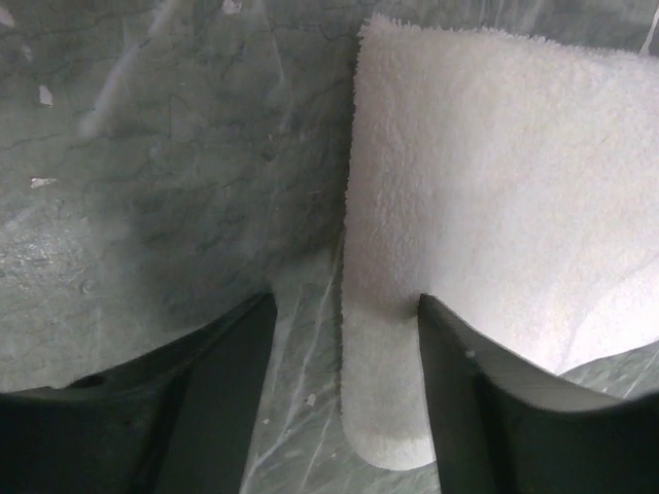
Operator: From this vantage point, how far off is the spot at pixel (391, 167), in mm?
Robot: Estimated at 126 mm.
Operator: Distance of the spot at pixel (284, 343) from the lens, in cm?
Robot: Roughly 16.6 cm from the viewpoint.
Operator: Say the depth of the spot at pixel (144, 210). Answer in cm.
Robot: Estimated at 12.4 cm.
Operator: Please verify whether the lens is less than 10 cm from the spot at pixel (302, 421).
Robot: no
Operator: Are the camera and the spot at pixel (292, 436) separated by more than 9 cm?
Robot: yes
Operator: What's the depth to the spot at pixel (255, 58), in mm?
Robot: It's about 115 mm away.
